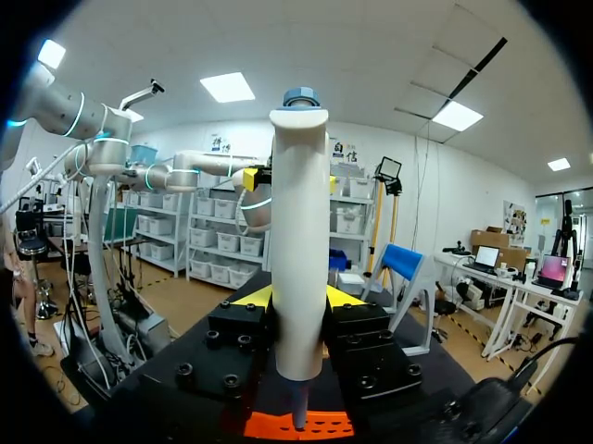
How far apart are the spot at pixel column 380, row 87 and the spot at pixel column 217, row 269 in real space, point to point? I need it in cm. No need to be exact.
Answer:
About 296 centimetres.
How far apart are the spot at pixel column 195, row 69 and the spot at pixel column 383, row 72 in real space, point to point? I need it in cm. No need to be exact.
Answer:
About 207 centimetres.
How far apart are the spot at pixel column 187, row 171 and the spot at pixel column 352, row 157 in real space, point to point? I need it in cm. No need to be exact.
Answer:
About 245 centimetres.
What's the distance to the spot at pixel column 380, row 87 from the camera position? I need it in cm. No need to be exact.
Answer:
About 172 centimetres.
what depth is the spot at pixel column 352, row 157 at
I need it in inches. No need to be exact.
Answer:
About 107 inches.
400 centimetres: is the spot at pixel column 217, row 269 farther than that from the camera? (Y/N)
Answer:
N.
